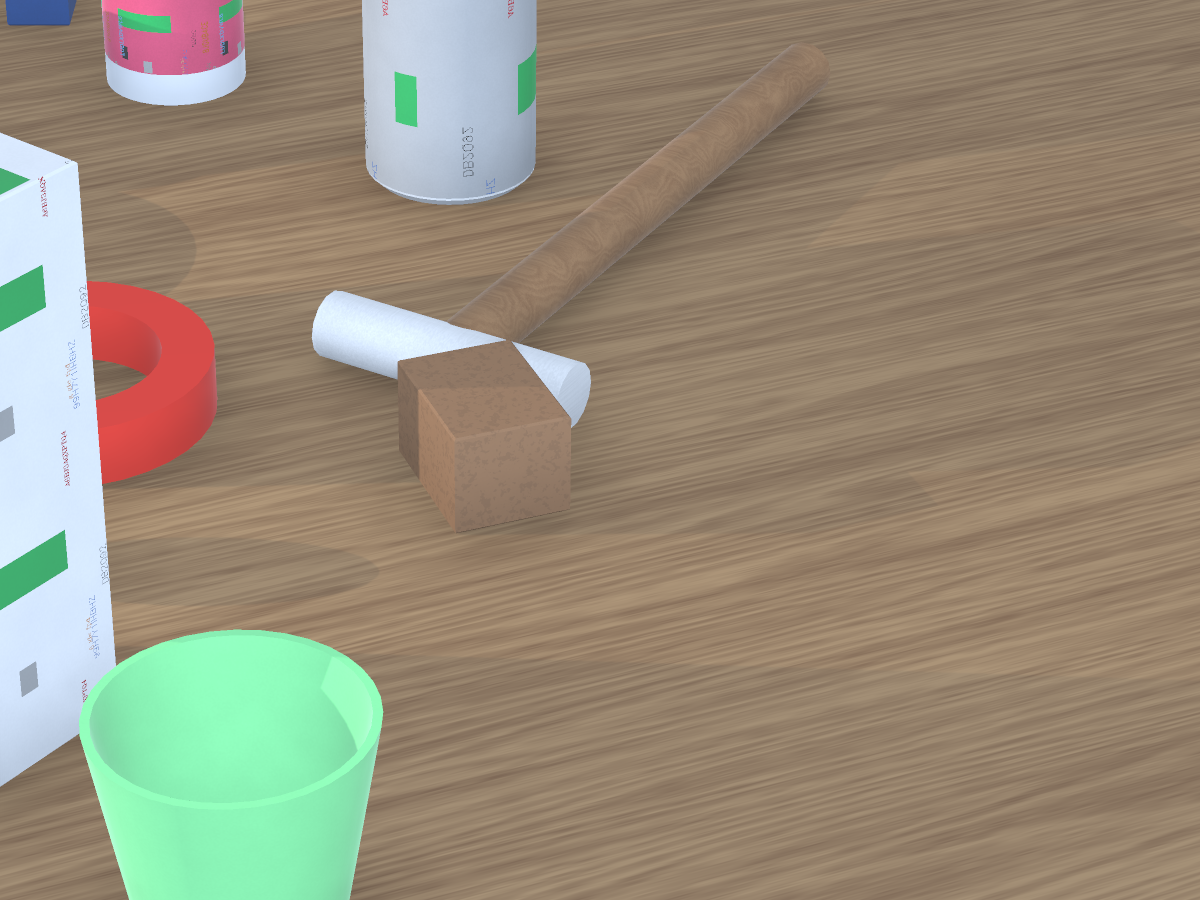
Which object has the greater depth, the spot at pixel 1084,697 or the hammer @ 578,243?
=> hammer @ 578,243
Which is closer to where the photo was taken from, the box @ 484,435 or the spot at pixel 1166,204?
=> box @ 484,435
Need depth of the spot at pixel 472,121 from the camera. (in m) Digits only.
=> 1.37
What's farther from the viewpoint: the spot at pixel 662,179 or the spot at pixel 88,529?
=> spot at pixel 662,179
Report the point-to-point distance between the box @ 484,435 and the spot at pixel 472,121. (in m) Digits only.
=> 0.25
